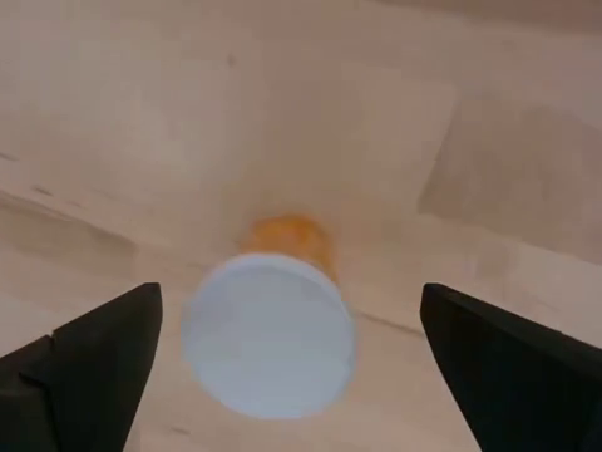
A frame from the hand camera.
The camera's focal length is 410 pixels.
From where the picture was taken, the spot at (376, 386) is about 18 cm away.
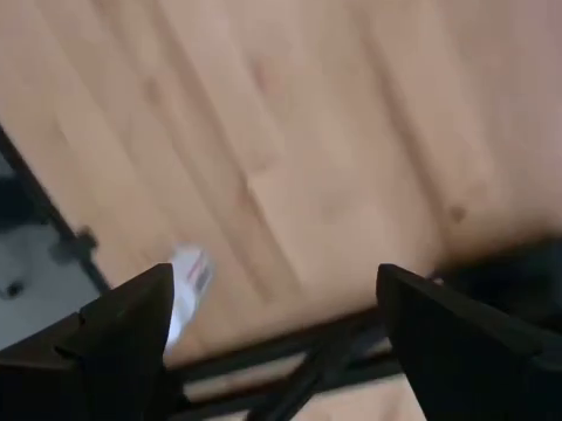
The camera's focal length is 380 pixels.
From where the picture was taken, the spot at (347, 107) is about 31 cm away.
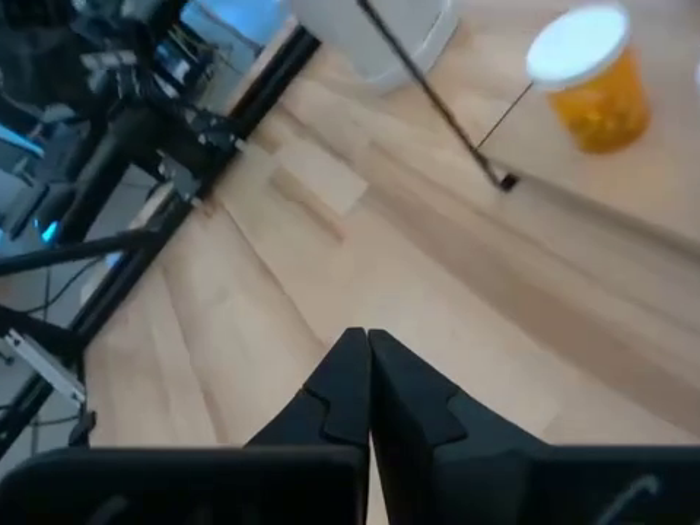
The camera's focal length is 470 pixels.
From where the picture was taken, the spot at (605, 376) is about 26 cm away.
